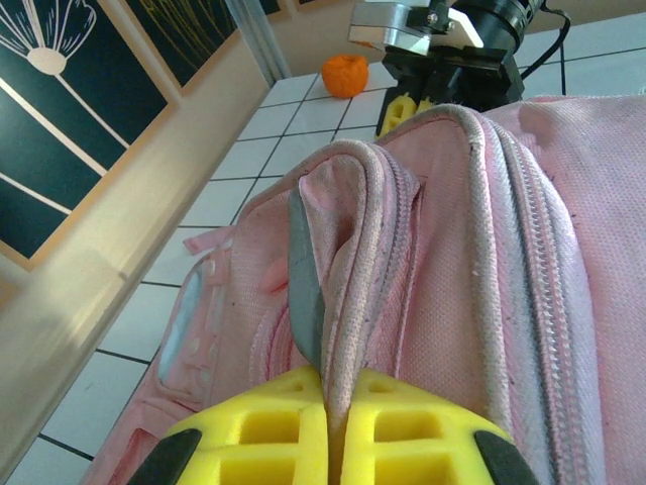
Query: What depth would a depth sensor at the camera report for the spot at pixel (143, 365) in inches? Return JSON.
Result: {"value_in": 17}
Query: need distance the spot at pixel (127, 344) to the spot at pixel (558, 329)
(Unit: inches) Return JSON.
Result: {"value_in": 19}
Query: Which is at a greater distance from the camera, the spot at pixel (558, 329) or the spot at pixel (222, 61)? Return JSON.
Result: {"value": "spot at pixel (222, 61)"}
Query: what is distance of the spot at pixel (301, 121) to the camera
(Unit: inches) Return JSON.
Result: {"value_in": 26}
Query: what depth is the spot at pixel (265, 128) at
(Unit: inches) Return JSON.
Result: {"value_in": 27}
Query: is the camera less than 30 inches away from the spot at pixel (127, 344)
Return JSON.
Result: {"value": true}
